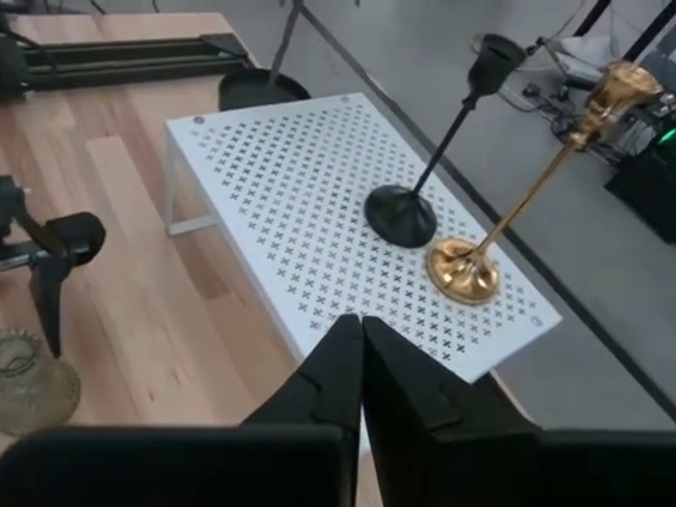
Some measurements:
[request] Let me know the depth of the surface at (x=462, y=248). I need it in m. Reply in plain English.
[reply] From where the picture was taken, the surface at (x=462, y=248) is about 0.41 metres away.
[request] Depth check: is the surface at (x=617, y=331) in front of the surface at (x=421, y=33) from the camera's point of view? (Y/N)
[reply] Y
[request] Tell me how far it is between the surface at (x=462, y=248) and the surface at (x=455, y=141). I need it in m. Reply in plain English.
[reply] The vector from the surface at (x=462, y=248) to the surface at (x=455, y=141) has a length of 2.19 metres.
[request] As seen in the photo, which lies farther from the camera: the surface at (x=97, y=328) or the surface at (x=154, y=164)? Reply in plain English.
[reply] For the surface at (x=97, y=328) versus the surface at (x=154, y=164), the deeper object is the surface at (x=154, y=164).
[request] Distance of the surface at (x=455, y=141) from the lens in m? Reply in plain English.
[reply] The estimated depth of the surface at (x=455, y=141) from the camera is 2.46 metres.
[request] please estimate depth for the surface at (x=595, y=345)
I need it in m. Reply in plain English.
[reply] The distance between the camera and the surface at (x=595, y=345) comes out to 1.85 metres.
